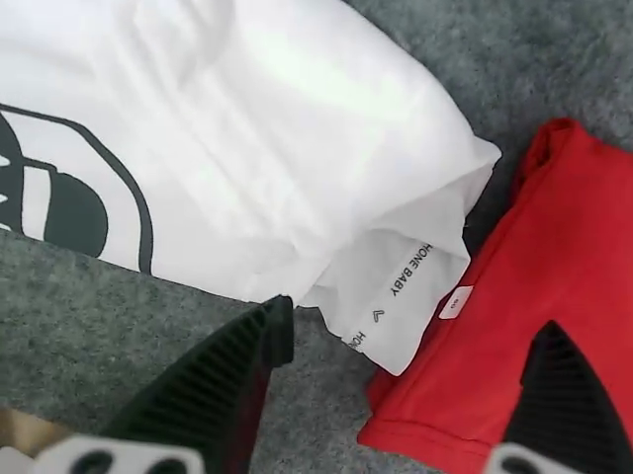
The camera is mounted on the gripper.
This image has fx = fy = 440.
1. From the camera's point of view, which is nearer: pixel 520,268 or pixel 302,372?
Of pixel 302,372 and pixel 520,268, the one nearer the lens is pixel 520,268.
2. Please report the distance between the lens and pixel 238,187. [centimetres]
Along the camera's viewing axis, pixel 238,187 is 18.1 cm out.
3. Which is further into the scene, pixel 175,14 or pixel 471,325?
Of the pair pixel 175,14 and pixel 471,325, the one farther out is pixel 471,325.
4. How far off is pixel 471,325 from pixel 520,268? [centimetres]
The actual distance between pixel 520,268 and pixel 471,325 is close to 3.2 cm.
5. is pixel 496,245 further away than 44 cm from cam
Nope
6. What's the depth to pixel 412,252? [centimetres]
The estimated depth of pixel 412,252 from the camera is 18.7 cm.
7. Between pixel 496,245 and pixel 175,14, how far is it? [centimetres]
The distance separating pixel 175,14 and pixel 496,245 is roughly 15.1 cm.
